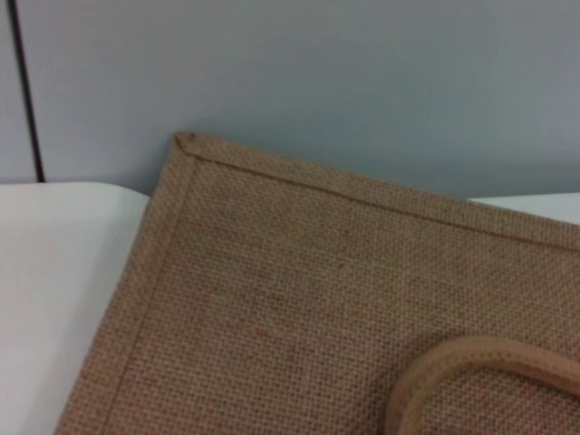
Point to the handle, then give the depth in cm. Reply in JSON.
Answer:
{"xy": [480, 363], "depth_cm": 21.9}

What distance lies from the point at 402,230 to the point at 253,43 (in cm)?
10.6

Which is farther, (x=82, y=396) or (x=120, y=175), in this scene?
(x=120, y=175)

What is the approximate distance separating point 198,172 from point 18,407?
0.117 m

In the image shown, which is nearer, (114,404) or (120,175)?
(114,404)

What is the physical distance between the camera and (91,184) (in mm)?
267

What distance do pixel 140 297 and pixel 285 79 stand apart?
0.109 meters

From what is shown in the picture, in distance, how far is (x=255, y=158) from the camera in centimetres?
25.7

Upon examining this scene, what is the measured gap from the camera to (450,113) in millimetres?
262

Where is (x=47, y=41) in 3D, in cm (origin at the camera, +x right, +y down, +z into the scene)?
(-9.0, -6.8, 21.3)

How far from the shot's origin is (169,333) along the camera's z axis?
0.212 metres

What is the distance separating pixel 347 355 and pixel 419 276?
51 mm

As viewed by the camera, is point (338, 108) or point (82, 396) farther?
point (338, 108)

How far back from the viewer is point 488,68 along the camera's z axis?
244 millimetres

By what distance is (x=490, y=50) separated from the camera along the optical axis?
0.777 ft

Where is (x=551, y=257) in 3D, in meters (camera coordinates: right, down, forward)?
(0.126, 0.018, 0.262)

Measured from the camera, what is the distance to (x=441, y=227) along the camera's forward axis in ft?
0.852

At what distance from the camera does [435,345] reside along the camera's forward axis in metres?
0.225
